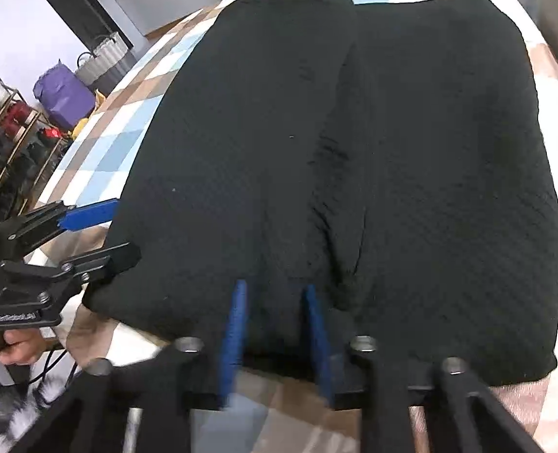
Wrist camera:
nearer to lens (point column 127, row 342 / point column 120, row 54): point column 127, row 342
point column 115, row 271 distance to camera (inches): 6.6
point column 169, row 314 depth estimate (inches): 5.6
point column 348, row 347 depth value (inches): 3.0
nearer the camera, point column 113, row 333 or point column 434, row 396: point column 434, row 396
